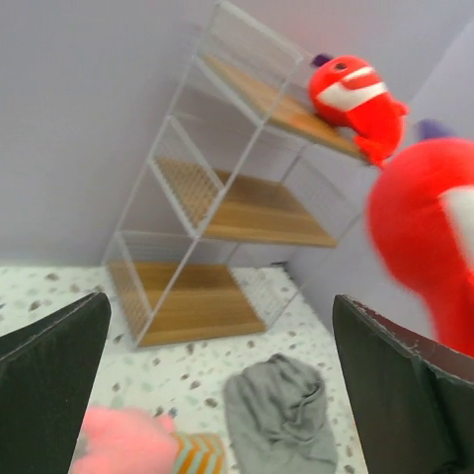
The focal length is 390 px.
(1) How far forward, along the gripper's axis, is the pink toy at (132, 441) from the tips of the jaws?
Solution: 0.033 m or so.
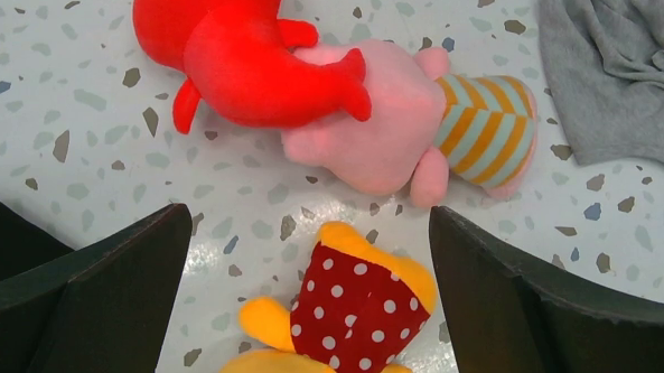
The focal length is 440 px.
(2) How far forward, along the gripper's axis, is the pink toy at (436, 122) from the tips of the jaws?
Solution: 0.134 m or so.
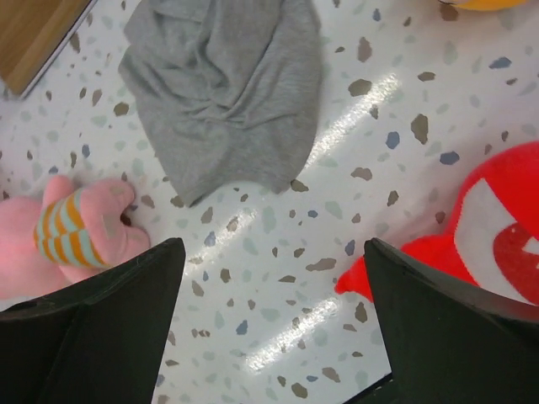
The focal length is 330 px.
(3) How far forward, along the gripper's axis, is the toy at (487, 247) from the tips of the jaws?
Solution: 0.038 m or so.
